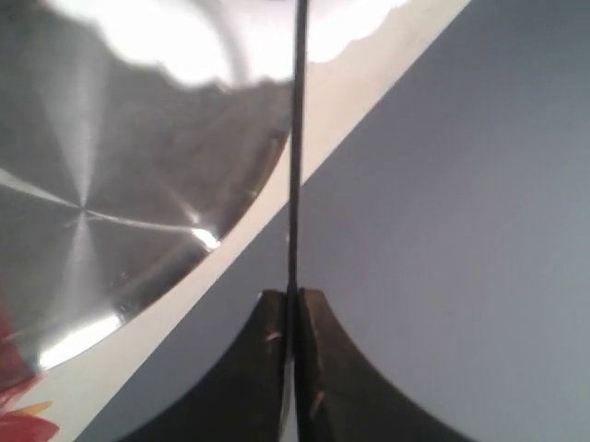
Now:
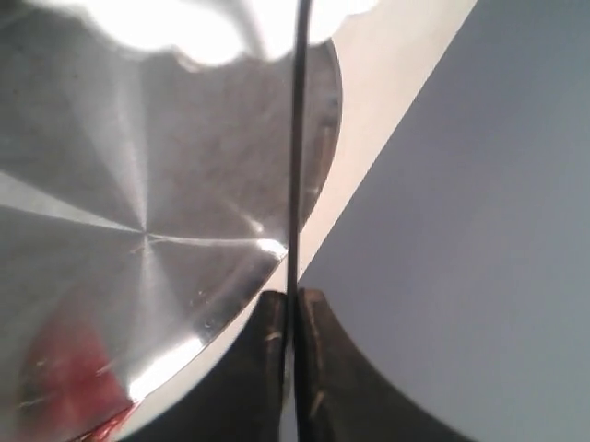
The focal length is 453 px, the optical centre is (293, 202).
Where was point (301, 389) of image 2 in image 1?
on the gripper
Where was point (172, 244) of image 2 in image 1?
[107, 224]
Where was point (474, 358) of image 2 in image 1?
hidden
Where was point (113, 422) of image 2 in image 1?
[13, 391]
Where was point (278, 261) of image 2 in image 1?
[207, 253]
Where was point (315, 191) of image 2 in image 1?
[254, 193]
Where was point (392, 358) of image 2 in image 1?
hidden
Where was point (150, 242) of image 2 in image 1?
[86, 218]
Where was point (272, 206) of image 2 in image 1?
[211, 201]
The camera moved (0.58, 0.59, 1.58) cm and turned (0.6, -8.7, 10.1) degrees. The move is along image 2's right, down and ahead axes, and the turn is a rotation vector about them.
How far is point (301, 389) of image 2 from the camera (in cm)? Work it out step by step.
Match in image 1: it moves with the camera, so can't triangulate
Depth ≈ 9.1 cm
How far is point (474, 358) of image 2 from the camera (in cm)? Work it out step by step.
Match in image 1: hidden, so can't triangulate
Depth ≈ 42.0 cm
